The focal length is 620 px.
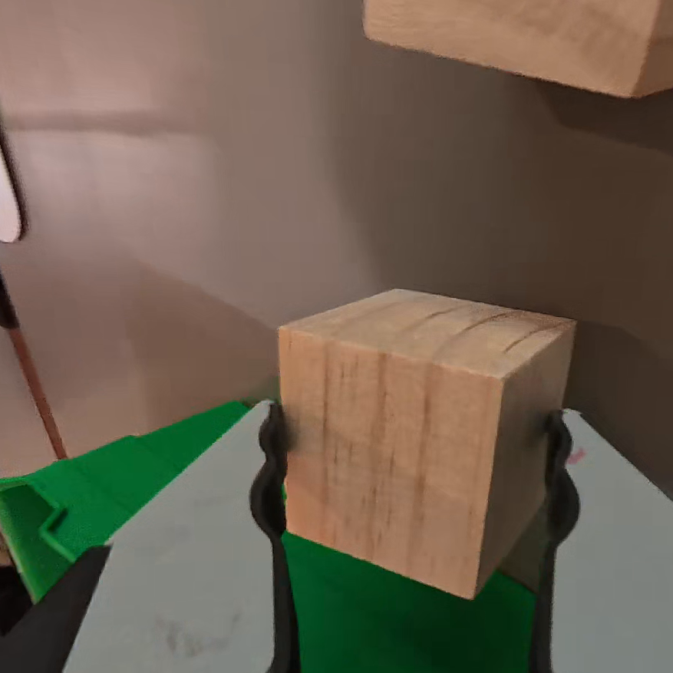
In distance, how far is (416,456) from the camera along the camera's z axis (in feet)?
0.400

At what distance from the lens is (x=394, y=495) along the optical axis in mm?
126

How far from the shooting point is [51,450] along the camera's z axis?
0.495 metres

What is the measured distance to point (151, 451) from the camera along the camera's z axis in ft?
0.805

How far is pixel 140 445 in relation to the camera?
0.249 metres

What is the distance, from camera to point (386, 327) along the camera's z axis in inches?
5.47

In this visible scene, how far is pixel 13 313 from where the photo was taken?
0.437m
